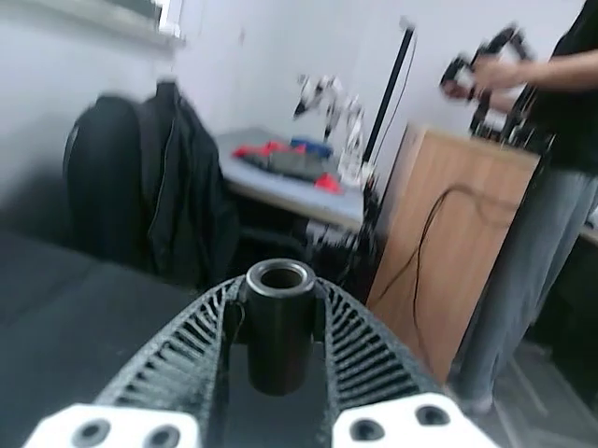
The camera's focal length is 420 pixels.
What's the z-distance of the dark sleeve at pixel column 277, row 331 from the camera?
0.12 m
farther from camera: the spot at column 212, row 23 or the spot at column 575, row 291?
the spot at column 575, row 291
What's the z-distance of the spot at column 530, row 428 from the camera?
1.40 m
For my depth test, please say which of the spot at column 20, row 280 and the spot at column 207, row 38 is the farther object.
the spot at column 207, row 38
I want to know how far the dark sleeve at pixel column 277, row 331 is from the spot at column 207, row 38.
1.31 m
How far apart are the spot at column 212, row 23 and the spot at column 575, row 291 in real space, point to point?
1.78 m
Does the spot at column 570, row 124 fall at a range of less than 2 m from the camera? Answer yes or no.
yes
What's the distance from my viewpoint to the spot at column 423, row 189?
1.26 m
